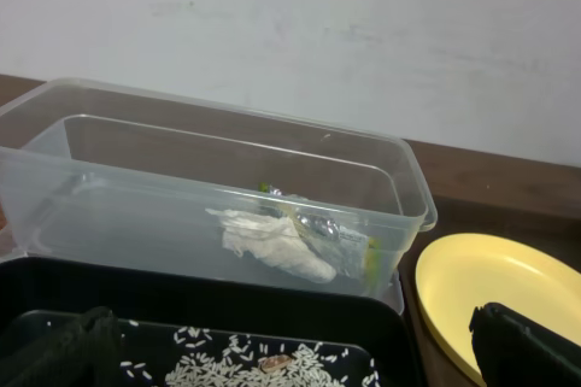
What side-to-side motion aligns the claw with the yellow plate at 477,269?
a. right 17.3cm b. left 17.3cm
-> a
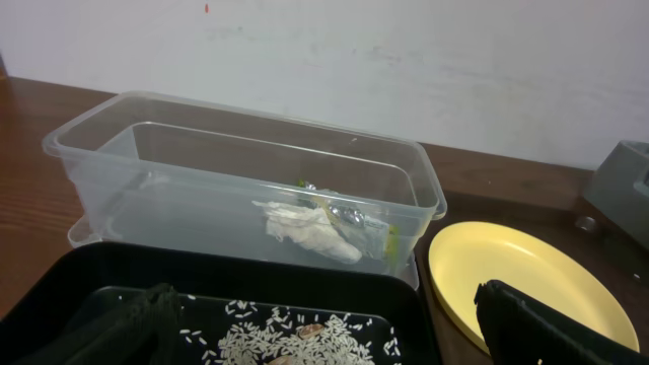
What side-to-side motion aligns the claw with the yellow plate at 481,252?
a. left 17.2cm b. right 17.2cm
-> b
